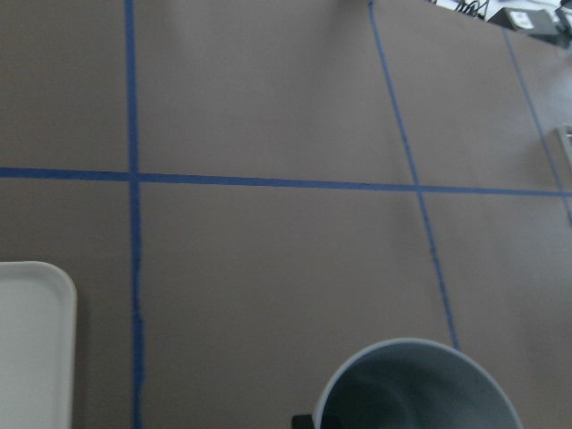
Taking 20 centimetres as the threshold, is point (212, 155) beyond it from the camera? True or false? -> true
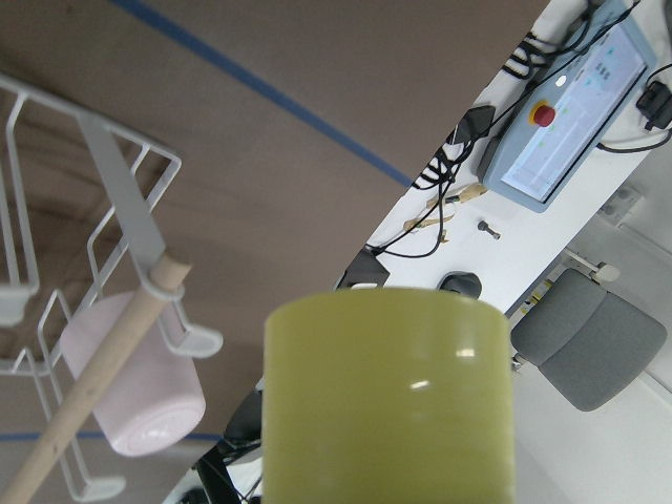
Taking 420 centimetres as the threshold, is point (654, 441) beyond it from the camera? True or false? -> false
